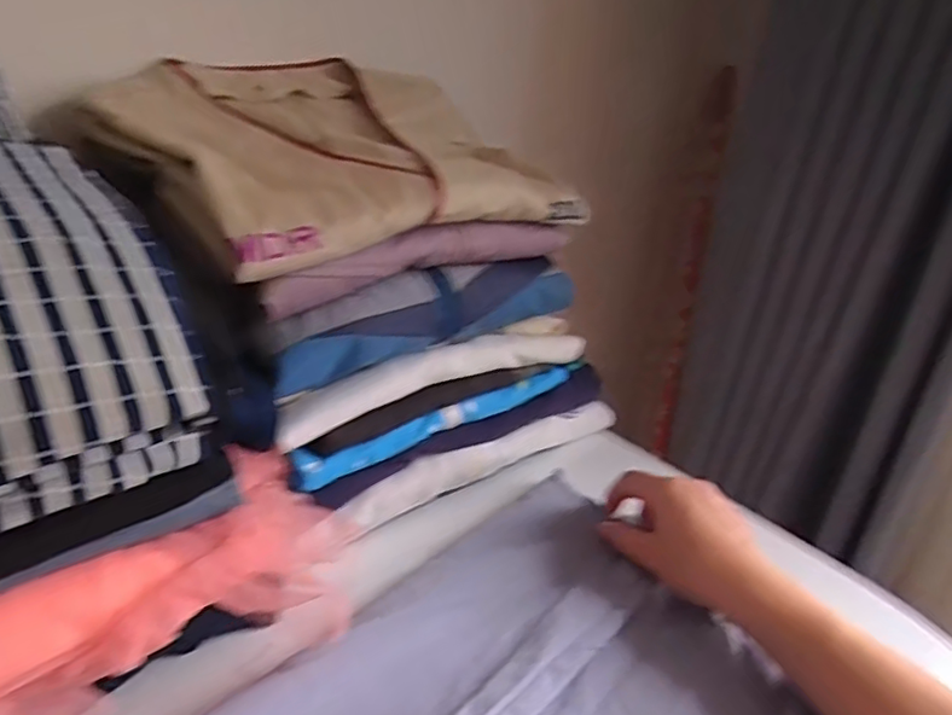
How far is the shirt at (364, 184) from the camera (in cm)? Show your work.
Edges: (80, 99), (589, 213)
Actual size ≈ 38.0 cm
Size in pixels = sqrt((589 - 80)^2 + (213 - 99)^2) = 522 px
Focal length ≈ 690 px
Depth = focal length * actual size / size in pixels = 690 * 38.0 / 522 = 50.2 cm
